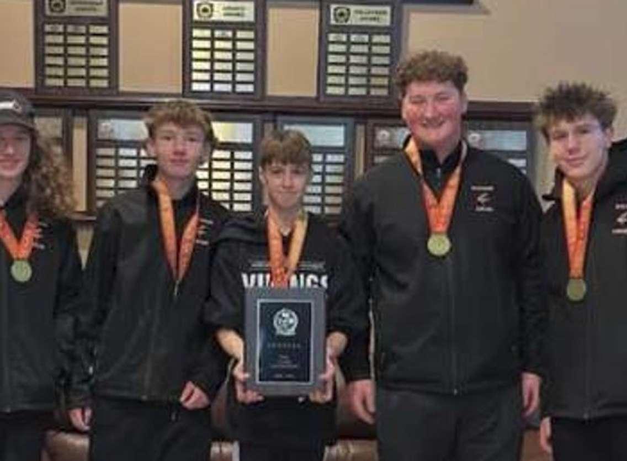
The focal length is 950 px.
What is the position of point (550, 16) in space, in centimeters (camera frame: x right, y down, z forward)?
(96, -87, 385)

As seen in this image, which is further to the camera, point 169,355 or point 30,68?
point 30,68

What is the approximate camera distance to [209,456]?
8.80 ft

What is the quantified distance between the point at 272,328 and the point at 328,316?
17 cm

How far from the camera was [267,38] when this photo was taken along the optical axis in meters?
3.78

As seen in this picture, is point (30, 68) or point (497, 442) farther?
point (30, 68)

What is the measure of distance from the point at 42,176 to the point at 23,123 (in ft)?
0.50

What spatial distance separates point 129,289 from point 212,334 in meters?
0.26

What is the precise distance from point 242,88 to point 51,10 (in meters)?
0.80

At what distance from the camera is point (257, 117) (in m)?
3.79

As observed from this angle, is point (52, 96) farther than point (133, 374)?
Yes

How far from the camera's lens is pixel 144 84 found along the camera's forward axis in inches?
149

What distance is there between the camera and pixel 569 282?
2.47m

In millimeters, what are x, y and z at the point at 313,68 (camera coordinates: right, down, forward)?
(1, -648, 3803)

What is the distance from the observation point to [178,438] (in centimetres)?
260

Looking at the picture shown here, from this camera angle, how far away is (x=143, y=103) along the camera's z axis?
3.75 meters

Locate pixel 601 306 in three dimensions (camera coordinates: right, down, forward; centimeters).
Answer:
(74, 19, 243)

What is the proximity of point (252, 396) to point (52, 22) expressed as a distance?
1925 millimetres

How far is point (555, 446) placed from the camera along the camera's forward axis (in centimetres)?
249

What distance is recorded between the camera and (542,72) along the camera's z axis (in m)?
3.87

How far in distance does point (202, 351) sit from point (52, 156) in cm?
68
